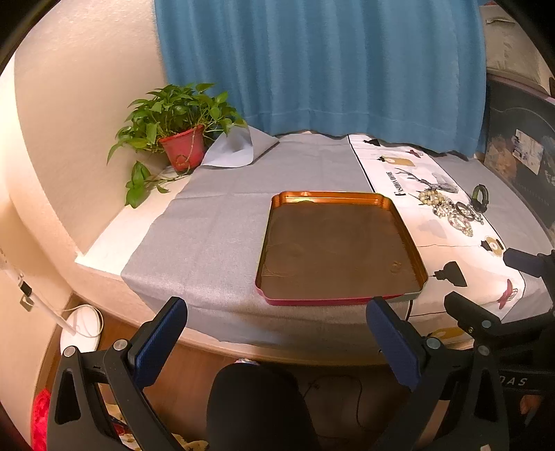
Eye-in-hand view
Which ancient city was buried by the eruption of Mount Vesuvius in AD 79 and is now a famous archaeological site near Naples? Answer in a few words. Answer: Pompeii, in Roman Italy
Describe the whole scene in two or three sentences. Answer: A table by a curtained window is covered with a grey cloth and a patterned white runner, with a shallow tray in the middle. A leafy potted plant stands at the back left, and some jewellery-like items lie on the right. Black robotic gripper parts reach in from the bottom and right edges.
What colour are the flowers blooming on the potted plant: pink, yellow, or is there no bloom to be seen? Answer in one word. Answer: None
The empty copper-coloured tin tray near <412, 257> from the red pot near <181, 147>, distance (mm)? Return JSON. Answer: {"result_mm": 638}
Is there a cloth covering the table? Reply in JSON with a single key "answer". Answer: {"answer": "yes"}
